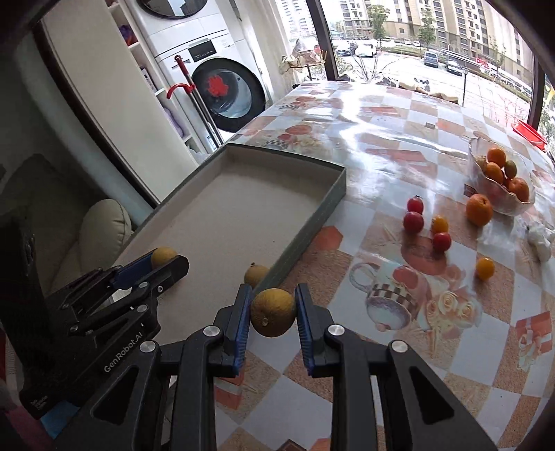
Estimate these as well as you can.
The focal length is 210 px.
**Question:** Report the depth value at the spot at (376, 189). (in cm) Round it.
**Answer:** Around 23 centimetres.

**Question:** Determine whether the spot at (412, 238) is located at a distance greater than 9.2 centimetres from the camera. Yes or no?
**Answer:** Yes.

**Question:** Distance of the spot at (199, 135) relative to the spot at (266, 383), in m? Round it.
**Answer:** Around 1.37 metres.

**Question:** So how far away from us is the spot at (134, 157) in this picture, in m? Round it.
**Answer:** Around 0.68 metres.

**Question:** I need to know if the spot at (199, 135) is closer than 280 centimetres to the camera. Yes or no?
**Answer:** Yes.

